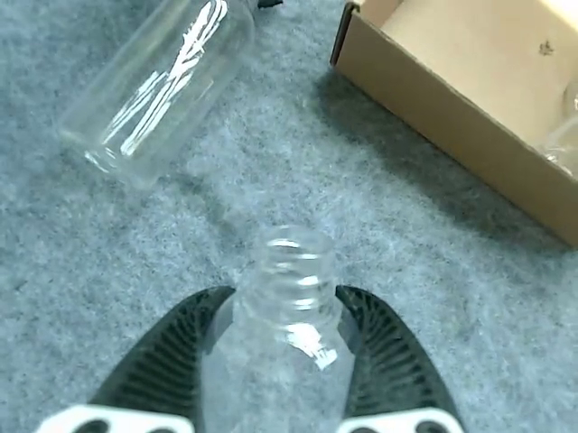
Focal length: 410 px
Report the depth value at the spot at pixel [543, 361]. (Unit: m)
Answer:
roughly 0.174 metres
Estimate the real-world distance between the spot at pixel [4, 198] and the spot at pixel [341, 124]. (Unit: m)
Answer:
roughly 0.152 metres
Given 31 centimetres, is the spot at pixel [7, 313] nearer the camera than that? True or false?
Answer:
true
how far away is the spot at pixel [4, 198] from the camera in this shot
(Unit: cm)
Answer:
roughly 17.1 centimetres
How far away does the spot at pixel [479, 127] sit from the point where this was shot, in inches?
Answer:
roughly 6.6 inches
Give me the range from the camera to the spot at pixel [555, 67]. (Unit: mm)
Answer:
roughly 221 millimetres
